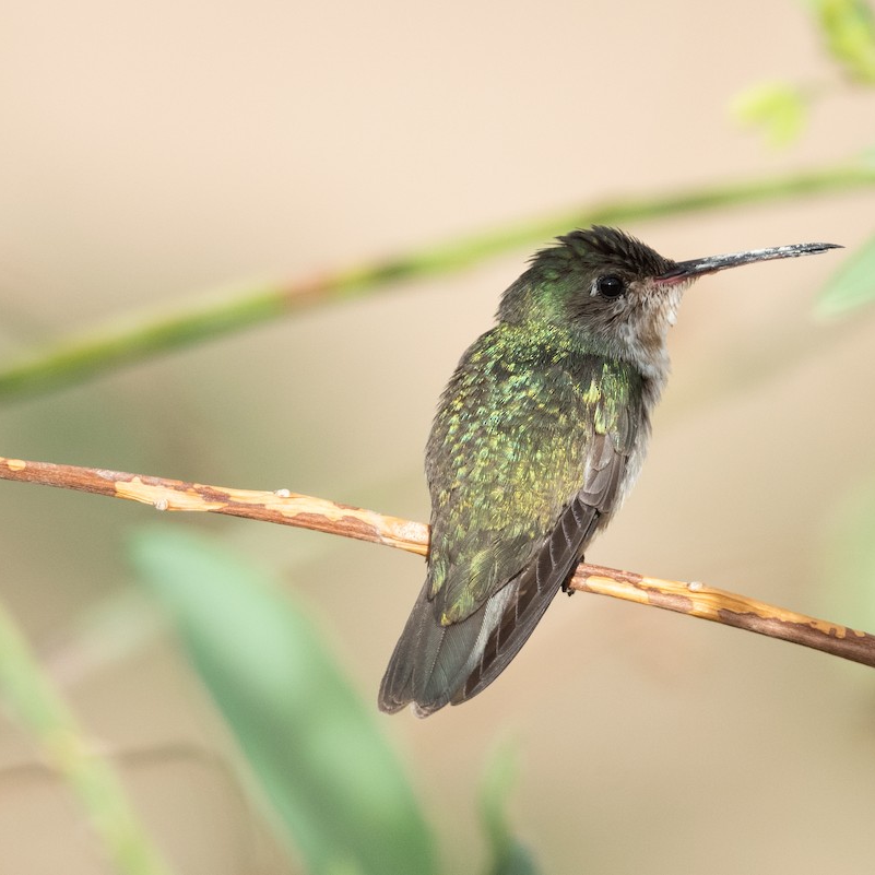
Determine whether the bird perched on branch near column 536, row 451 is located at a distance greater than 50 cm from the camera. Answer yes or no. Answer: no
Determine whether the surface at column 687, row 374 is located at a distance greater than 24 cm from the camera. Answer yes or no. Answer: yes
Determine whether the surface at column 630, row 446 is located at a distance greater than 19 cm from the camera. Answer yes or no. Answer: yes
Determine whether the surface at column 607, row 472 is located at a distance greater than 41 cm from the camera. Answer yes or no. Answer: no
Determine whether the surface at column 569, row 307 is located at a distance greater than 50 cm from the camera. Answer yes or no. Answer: no
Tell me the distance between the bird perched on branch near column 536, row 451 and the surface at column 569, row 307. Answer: 0.041 m
